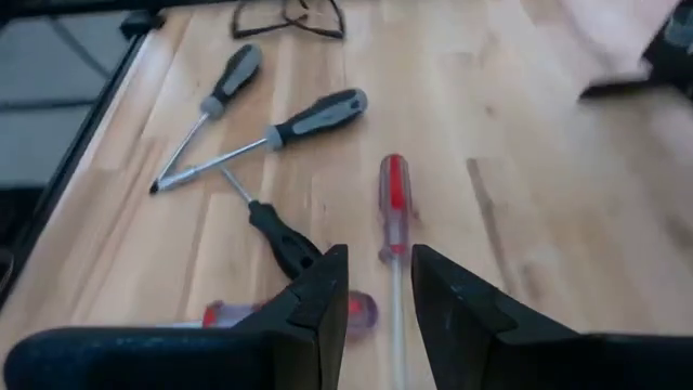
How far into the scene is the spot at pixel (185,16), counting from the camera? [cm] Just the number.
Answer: 48.1
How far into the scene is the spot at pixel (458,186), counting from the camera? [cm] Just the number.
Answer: 28.9
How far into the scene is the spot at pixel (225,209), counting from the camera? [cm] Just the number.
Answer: 29.1
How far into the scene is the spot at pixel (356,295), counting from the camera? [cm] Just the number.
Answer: 21.8
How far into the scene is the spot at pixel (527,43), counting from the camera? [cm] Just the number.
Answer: 39.4
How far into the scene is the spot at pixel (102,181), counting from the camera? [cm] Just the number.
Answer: 31.8
